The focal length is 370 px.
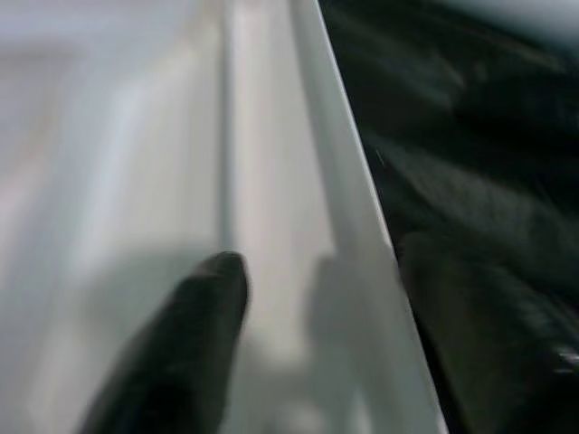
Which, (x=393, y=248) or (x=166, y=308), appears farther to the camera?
(x=393, y=248)

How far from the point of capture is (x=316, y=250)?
0.137m

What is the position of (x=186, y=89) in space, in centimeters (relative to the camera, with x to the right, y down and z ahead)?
(-5.6, -6.9, 19.7)

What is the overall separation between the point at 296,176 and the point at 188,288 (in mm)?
93

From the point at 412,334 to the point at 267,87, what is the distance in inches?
5.64

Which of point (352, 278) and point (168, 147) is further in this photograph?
point (168, 147)

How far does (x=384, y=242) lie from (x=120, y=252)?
0.103m

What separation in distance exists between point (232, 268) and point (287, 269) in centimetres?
4.2

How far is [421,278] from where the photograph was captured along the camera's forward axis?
0.293 feet

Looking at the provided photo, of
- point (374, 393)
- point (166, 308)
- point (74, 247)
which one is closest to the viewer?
point (166, 308)

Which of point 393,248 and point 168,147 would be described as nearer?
point 393,248

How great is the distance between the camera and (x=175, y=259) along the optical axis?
145 millimetres

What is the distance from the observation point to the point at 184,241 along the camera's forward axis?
0.149 m

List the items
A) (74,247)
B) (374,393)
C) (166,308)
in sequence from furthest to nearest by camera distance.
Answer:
(74,247) > (374,393) > (166,308)

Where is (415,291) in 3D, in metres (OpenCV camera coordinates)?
(0.031, 0.018, 0.092)

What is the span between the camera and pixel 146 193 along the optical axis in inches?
6.45

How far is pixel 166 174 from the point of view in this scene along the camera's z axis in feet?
0.556

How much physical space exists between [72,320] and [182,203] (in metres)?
0.060

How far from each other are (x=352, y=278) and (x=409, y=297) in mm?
30

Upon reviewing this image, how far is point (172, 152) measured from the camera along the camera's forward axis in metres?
0.176

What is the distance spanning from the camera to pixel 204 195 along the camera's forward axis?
0.529ft

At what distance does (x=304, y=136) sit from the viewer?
0.172m

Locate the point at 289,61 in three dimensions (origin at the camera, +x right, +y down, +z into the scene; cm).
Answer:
(-0.2, -8.6, 20.2)
